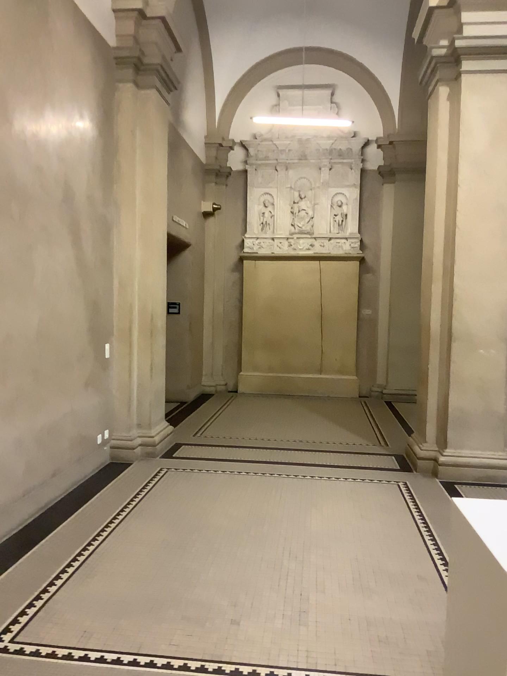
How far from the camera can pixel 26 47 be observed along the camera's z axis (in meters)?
4.02

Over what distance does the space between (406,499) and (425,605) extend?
5.56ft

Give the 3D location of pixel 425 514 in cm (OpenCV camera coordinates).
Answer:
(135, 144, 437)

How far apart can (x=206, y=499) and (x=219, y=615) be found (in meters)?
1.68

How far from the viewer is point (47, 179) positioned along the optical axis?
4430 mm

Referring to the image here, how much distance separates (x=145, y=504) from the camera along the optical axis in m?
4.45

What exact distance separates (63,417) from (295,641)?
9.43ft

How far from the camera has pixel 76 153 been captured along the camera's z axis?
498 centimetres

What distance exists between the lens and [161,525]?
4.05 m

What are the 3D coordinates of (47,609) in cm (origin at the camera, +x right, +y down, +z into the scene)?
(-108, 147, 296)

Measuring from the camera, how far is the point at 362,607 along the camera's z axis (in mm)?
3043

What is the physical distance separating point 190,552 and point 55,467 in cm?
164

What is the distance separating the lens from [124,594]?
122 inches

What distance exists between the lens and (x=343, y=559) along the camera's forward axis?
11.8 ft

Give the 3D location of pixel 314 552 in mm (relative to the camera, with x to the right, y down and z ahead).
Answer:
(407, 1458, 3695)

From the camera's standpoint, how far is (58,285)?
4.62 metres
